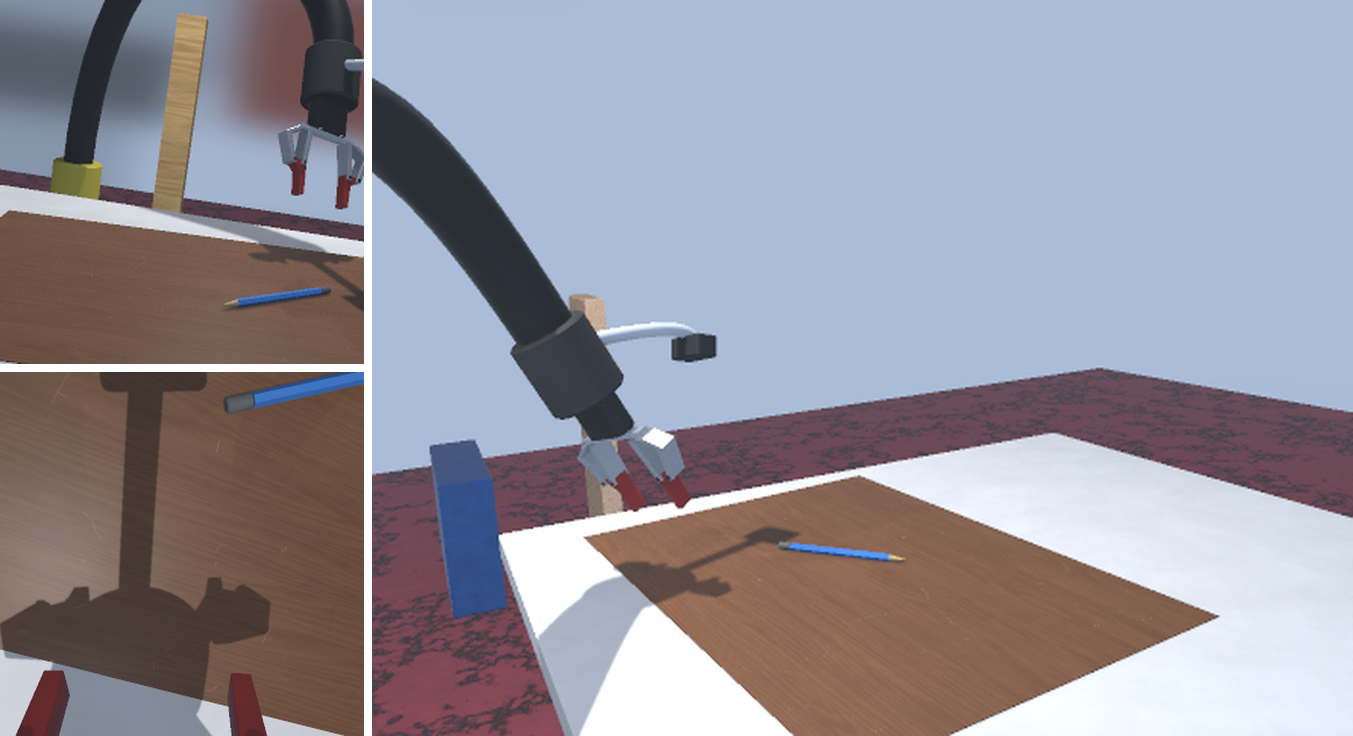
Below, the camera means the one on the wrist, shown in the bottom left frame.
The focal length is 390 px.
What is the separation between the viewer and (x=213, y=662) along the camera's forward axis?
0.757ft

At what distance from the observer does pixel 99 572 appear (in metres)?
0.207

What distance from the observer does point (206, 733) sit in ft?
0.783

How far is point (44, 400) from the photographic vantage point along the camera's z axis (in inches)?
7.45

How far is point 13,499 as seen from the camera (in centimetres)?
19.3

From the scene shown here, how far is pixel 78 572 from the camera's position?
0.672ft

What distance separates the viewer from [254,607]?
0.231 m

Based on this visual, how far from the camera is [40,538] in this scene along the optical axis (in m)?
0.198
